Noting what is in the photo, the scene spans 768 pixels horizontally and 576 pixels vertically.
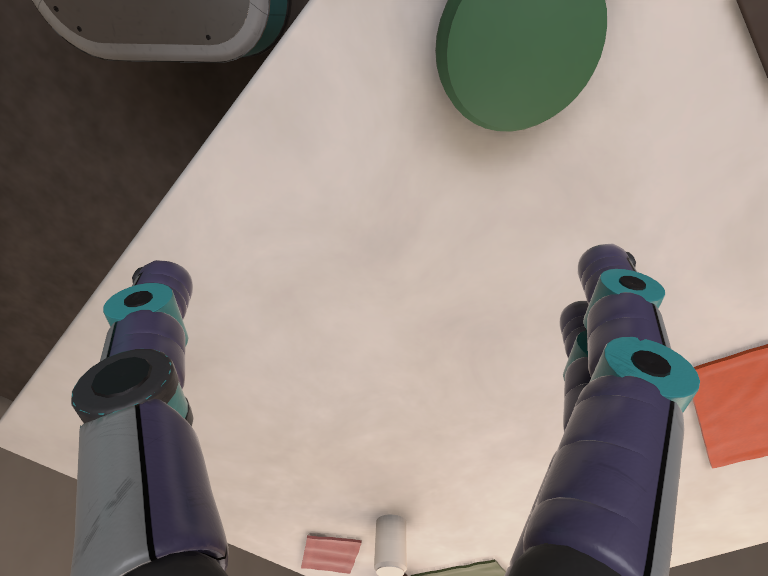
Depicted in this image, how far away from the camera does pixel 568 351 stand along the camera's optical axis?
11.1 centimetres

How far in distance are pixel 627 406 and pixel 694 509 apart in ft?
2.63

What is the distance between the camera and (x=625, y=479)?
51mm

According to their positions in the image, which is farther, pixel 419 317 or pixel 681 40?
pixel 419 317

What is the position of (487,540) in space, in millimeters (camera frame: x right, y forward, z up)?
(186, 711, -454)

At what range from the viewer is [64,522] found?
162.3cm

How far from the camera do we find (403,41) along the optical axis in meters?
0.29

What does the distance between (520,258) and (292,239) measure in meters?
0.22

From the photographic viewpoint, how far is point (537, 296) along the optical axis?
40.8 centimetres

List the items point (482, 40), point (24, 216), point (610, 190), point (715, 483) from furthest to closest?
point (24, 216)
point (715, 483)
point (610, 190)
point (482, 40)

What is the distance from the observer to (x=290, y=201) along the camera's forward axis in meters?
0.36

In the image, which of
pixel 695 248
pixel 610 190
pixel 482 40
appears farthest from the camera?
pixel 695 248

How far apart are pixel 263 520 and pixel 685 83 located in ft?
2.69

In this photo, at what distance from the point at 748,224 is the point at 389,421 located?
43.5 centimetres

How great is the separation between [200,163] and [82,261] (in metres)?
1.27

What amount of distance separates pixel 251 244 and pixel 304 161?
0.10 metres

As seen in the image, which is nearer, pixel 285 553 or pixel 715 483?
pixel 715 483

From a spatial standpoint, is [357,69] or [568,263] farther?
[568,263]

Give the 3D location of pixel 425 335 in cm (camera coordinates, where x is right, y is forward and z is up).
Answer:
(4.7, 44.3, -5.3)

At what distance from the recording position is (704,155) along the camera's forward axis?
0.32 metres

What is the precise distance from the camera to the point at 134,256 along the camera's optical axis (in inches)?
15.67

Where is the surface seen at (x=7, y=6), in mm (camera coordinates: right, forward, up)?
(-868, 911, 649)

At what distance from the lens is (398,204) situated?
357 mm
